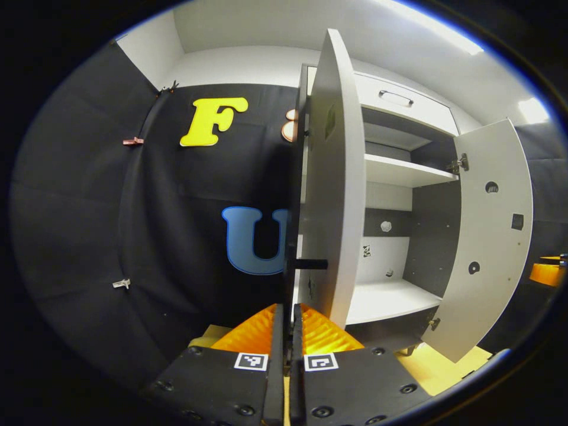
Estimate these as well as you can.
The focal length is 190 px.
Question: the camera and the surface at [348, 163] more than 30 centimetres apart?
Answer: No

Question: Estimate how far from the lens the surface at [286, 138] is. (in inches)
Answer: Roughly 30.8 inches

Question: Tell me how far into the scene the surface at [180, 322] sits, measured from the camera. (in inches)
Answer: Roughly 29.0 inches

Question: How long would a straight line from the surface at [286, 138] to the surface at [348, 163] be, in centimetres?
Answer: Roughly 73.8 centimetres

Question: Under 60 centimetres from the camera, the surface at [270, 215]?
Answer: No

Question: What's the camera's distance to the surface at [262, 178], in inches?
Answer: Roughly 30.2 inches

